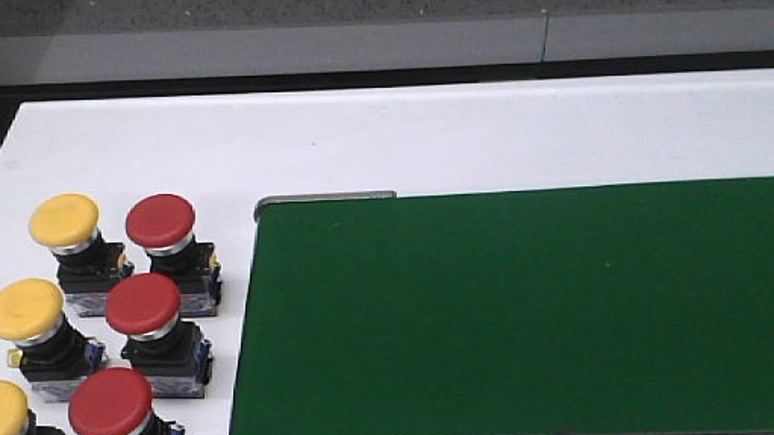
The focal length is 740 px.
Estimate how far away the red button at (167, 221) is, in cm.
40.9
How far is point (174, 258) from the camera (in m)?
0.42
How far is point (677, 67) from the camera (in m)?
0.56
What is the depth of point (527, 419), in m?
0.33
